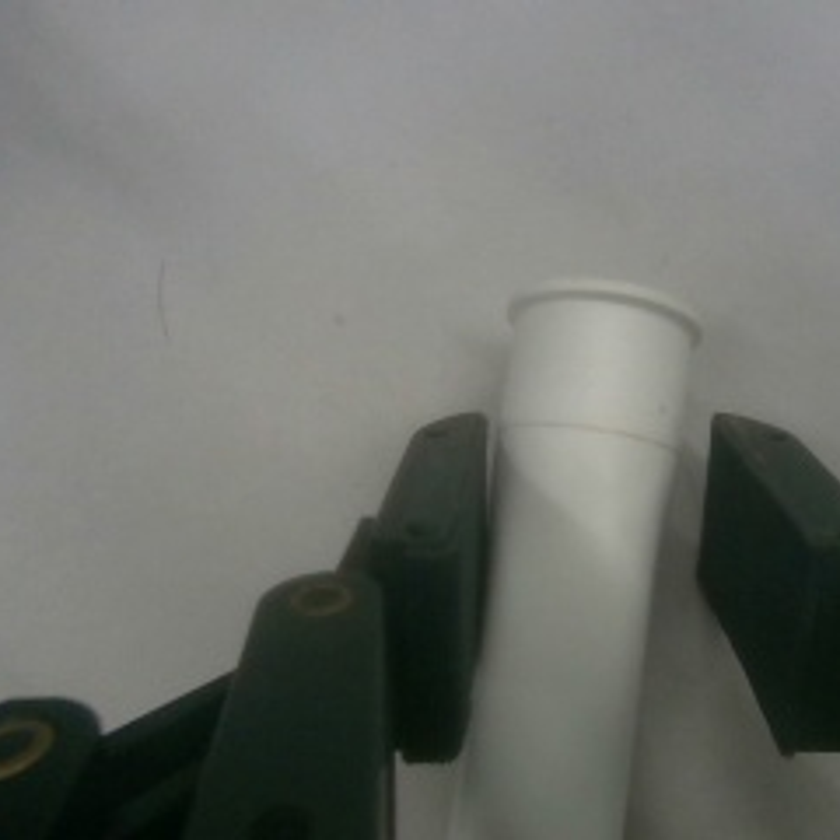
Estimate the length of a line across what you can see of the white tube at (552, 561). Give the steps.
Actual span ≈ 1.9 cm
Edges: (494, 555), (654, 574)
Apparent span = sqrt((654 - 494)^2 + (574 - 555)^2) = 161 px
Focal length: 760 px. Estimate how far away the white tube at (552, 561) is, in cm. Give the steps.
Depth = focal length * actual span / apparent span = 760 * 1.9 / 161 = 9.0 cm
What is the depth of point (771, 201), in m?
0.12
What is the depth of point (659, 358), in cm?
9.4
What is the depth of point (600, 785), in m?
0.09
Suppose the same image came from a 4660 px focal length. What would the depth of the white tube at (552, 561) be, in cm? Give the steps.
Depth = focal length * actual span / apparent span = 4660 * 1.9 / 161 = 55.0 cm
